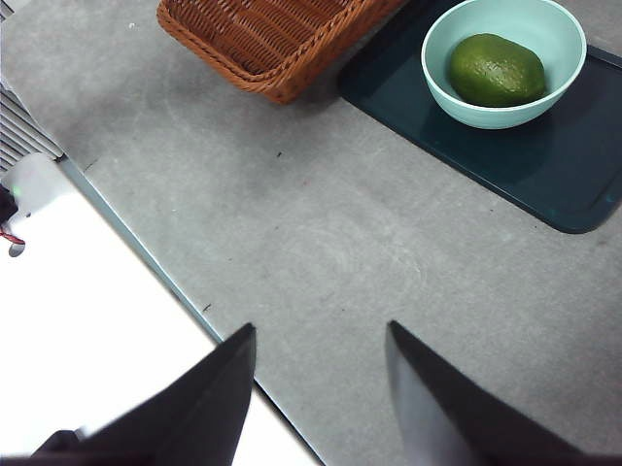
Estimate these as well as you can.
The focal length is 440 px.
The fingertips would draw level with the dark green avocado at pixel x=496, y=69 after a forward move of 10 inches.
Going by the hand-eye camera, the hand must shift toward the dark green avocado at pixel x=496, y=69 up.
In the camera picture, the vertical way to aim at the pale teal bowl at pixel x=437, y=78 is up.
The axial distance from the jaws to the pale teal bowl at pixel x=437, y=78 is 11 inches.
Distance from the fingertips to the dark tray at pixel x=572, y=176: 12 inches.
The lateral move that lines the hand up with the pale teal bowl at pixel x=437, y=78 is 4 inches to the right.
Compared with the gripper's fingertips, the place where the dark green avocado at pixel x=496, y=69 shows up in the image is higher.
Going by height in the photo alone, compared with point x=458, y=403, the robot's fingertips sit higher.
